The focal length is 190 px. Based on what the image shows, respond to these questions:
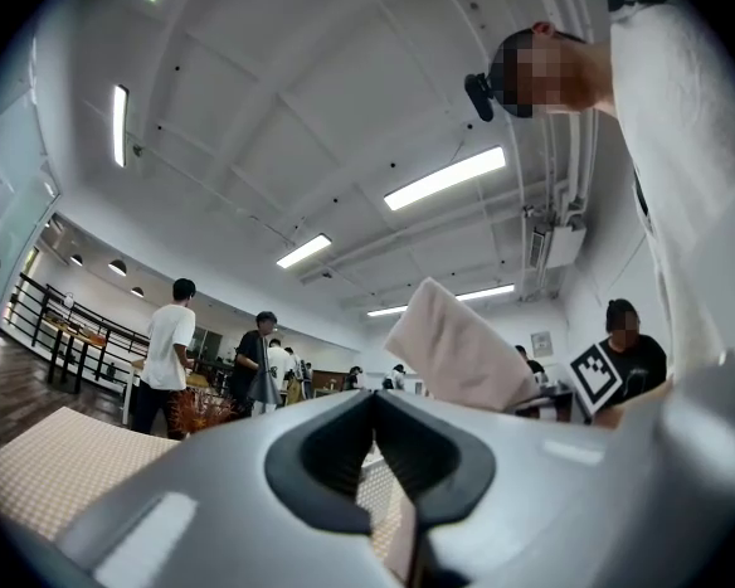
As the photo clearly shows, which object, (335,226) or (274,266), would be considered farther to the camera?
(274,266)

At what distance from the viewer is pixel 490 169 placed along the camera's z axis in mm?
1293

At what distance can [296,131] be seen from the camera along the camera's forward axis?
1858 mm

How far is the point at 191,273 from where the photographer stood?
267.2cm

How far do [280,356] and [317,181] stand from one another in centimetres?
265.7

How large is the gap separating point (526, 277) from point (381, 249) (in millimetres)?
3126

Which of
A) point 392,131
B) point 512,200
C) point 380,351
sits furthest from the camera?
point 380,351

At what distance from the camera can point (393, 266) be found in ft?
12.61

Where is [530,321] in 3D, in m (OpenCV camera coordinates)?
(3.710, 0.633, 3.531)

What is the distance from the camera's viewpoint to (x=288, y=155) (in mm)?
2148

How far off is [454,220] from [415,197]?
1.27 m

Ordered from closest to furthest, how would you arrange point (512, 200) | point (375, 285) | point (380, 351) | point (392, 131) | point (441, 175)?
1. point (441, 175)
2. point (392, 131)
3. point (512, 200)
4. point (375, 285)
5. point (380, 351)

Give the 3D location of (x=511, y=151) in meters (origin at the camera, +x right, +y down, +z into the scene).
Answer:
(1.760, -1.742, 1.659)

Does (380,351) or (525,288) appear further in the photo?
(380,351)

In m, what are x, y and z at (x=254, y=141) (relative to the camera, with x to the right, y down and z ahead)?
(-1.513, -2.052, 1.922)

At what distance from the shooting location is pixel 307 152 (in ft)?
6.98

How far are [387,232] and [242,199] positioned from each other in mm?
2609

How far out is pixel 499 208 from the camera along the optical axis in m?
2.28

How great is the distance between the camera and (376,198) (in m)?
2.61

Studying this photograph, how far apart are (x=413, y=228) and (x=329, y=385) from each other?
4.97m

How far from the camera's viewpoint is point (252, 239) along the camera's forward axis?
3.60 meters

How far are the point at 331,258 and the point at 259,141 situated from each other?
244.5 centimetres

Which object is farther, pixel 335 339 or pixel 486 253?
pixel 335 339
